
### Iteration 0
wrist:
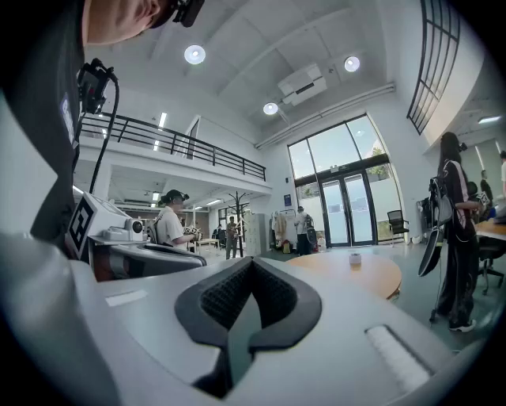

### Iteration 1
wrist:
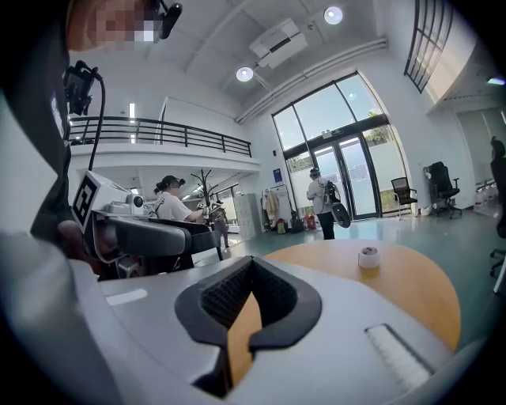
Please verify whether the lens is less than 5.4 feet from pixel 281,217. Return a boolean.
false
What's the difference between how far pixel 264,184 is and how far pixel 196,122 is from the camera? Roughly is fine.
approximately 4 feet
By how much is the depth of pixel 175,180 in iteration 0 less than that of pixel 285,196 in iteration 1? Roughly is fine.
3 feet
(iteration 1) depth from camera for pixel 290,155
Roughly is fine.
approximately 12 feet
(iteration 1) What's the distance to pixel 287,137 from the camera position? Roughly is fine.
approximately 12 feet
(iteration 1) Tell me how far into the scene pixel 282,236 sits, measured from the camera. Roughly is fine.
approximately 11 feet
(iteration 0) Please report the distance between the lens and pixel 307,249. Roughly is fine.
approximately 11 feet
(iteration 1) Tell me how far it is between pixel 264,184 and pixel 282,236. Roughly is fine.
approximately 6 feet
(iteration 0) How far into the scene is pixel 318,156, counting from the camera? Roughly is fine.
approximately 13 feet
